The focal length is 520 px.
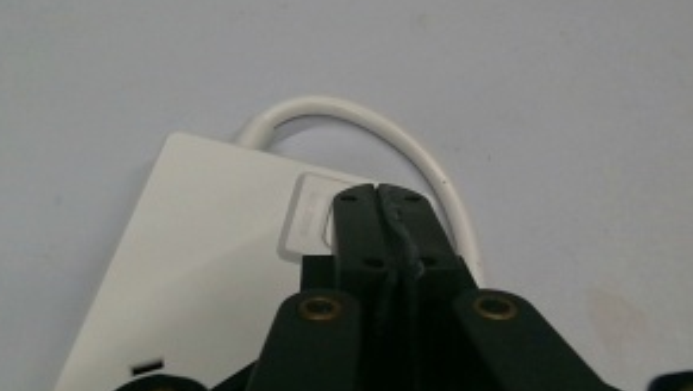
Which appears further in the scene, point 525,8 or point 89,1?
point 525,8

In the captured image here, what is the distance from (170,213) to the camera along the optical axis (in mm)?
147

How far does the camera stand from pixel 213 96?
19.9 cm

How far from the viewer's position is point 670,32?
0.25 m

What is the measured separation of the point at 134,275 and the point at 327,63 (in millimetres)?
119

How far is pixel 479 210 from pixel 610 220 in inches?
2.02

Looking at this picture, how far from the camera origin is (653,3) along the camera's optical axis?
0.26m

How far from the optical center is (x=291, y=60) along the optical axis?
8.39 inches

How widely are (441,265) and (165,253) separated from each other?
8.9 cm

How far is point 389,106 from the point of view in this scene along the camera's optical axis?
0.21 metres

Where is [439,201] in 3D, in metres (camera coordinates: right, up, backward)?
(0.033, -0.002, -0.187)

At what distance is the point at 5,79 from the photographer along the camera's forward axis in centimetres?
19.1

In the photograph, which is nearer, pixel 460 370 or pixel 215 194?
pixel 460 370

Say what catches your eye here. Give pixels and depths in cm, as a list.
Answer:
- raised switch (310, 215): 15.1 cm

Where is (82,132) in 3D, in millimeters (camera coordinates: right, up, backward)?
(-95, 22, -185)

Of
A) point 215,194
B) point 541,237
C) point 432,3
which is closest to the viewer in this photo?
point 215,194

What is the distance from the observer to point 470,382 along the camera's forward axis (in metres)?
0.07

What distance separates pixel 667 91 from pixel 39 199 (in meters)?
0.26
